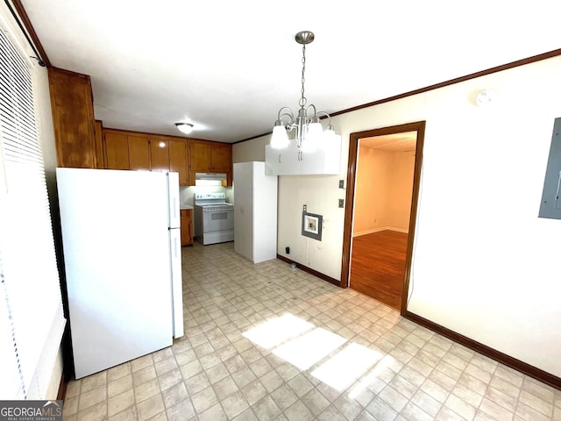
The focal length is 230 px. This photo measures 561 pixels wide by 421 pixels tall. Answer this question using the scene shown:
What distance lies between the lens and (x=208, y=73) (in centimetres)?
206

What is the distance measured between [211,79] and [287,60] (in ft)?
2.60

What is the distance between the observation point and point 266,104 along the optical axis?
289 centimetres

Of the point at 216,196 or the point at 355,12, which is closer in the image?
the point at 355,12

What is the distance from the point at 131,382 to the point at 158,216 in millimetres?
1268

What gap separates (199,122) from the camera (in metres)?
3.76

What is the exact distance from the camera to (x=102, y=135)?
430cm

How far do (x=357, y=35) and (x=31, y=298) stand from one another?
234cm

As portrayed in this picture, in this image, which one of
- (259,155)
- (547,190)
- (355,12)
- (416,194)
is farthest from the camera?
(259,155)

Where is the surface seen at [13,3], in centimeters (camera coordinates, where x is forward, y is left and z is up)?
(124, 143, 111)

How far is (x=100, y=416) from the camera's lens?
58.7 inches

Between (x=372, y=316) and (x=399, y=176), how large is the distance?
208 inches

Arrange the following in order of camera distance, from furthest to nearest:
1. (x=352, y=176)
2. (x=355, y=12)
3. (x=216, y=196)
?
1. (x=216, y=196)
2. (x=352, y=176)
3. (x=355, y=12)

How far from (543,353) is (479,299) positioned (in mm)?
486

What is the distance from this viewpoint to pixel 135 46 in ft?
5.48

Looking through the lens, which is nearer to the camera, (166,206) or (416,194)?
(166,206)

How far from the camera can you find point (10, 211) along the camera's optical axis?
0.99 m

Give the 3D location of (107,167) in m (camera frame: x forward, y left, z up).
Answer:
(4.47, 3.33, 0.84)

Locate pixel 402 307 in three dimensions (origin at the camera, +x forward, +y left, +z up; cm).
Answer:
(261, -138, -109)

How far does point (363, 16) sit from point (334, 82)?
0.87 m

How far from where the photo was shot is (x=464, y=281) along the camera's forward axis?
2.16 meters

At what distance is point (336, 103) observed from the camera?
2.79 metres
